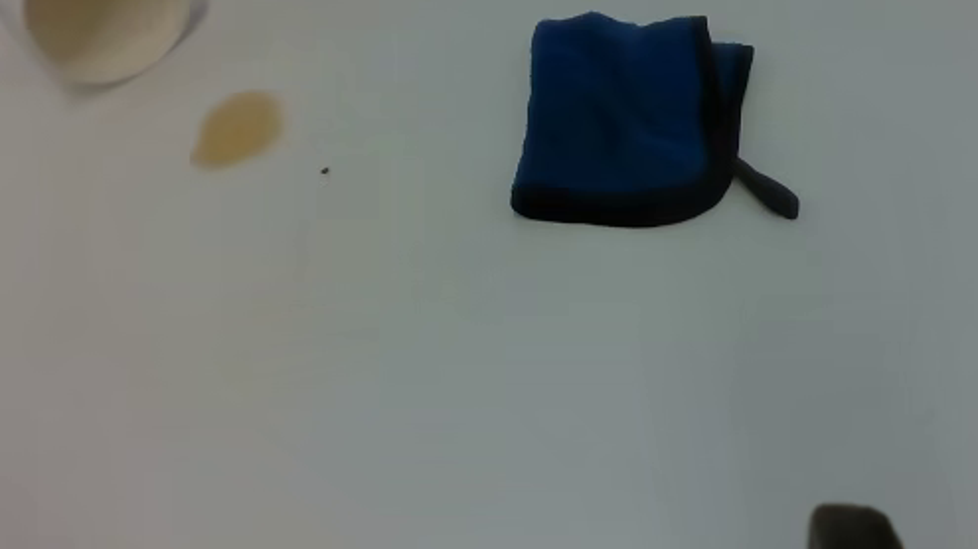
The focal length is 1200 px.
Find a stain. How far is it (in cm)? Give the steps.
Location: (240, 131)
Edge pixels: (195, 145), (282, 110)
Apparent size = sqrt((282 - 195)**2 + (145 - 110)**2) = 94 px
Physical size ~ 4.6 cm
Distance = focal length * physical size / apparent size = 1200 * 4.6 / 94 = 58.7 cm
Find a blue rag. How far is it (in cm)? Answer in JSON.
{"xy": [635, 111], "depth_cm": 59.1}
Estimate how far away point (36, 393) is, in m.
0.538
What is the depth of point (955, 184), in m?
0.573
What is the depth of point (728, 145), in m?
0.582
